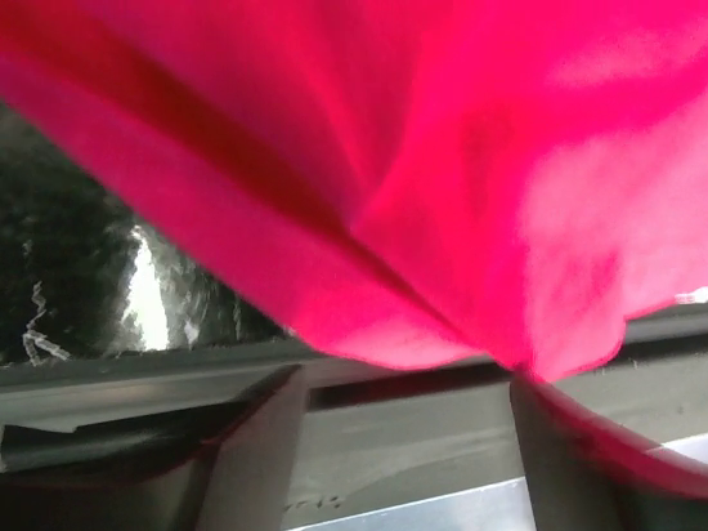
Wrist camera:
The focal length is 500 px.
Operator: Could you estimate how far the cloth at pixel 489,193 is from the fingertips of the gripper?
Robot: 6.6 centimetres
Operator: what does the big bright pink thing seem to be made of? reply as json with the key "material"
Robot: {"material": "fabric"}
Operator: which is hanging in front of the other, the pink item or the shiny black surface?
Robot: the pink item is in front of the shiny black surface.
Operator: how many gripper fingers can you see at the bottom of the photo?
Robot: there are two gripper fingers at the bottom.
